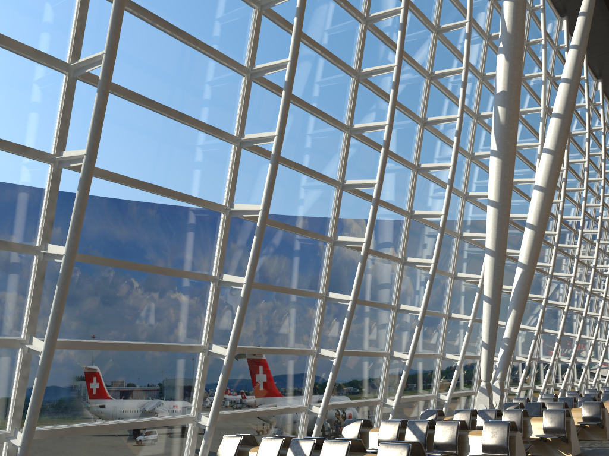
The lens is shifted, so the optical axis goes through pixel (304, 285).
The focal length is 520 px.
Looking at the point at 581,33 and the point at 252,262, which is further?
the point at 581,33

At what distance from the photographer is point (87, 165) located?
18.8 ft

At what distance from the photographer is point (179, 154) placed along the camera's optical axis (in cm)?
764

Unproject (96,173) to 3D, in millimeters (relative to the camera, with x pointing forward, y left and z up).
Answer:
(6662, 2649, 1422)

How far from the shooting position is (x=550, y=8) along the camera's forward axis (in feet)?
59.1

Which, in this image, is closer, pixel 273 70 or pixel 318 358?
pixel 273 70

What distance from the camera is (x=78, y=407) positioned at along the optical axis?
22.5 feet

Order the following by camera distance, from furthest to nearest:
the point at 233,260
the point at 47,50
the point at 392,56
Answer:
the point at 392,56
the point at 233,260
the point at 47,50

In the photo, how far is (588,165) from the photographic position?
19963mm

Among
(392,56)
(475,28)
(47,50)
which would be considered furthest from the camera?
(475,28)

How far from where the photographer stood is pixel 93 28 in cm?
654

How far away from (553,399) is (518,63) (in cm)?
980

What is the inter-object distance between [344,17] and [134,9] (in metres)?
4.66

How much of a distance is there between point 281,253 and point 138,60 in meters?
3.86

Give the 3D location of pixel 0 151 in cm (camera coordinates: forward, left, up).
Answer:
(590, 342, 151)

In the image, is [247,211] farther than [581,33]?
No

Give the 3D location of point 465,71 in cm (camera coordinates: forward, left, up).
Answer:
(1182, -364, 482)

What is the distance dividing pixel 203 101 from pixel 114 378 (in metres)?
4.24

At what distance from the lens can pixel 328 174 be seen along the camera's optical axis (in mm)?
10159

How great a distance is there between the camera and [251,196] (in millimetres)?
8737

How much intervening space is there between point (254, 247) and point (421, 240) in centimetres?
644

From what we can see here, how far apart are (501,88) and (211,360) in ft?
29.2

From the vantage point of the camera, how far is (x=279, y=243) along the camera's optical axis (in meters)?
9.35
